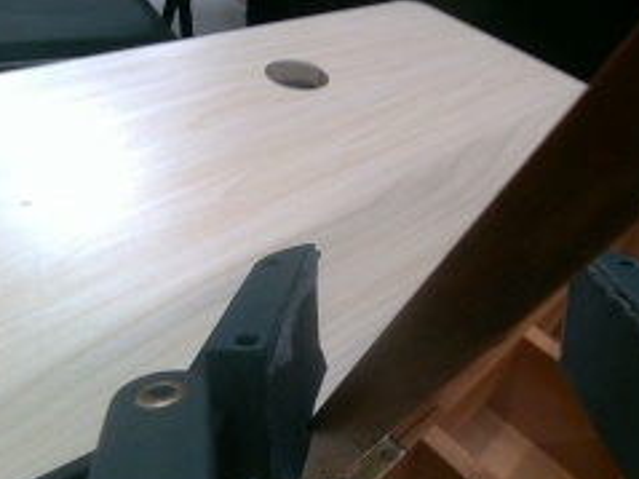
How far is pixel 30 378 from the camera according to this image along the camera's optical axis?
0.233 metres

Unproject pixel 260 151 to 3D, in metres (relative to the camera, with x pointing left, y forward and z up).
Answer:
(0.035, 0.369, 0.055)

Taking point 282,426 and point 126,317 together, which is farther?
point 126,317

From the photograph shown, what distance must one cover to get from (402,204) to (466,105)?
0.159 metres

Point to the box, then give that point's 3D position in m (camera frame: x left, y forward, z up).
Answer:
(512, 426), at (-0.082, 0.238, -0.080)

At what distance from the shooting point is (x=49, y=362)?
0.239m

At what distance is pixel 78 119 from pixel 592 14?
867 millimetres

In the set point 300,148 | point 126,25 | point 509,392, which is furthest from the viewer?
point 126,25

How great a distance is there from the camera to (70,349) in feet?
0.802

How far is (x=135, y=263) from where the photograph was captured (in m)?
0.284

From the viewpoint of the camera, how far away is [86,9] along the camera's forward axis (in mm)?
1019

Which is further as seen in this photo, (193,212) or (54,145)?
(54,145)

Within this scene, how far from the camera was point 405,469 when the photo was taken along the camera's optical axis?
18.1 centimetres

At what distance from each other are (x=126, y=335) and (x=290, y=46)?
32.0 cm

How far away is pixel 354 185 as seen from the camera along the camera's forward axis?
0.355m

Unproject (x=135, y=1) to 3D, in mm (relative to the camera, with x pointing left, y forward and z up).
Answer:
(324, 1076, 423)

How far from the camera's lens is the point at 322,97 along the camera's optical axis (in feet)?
1.428

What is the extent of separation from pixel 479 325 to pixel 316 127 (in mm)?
351
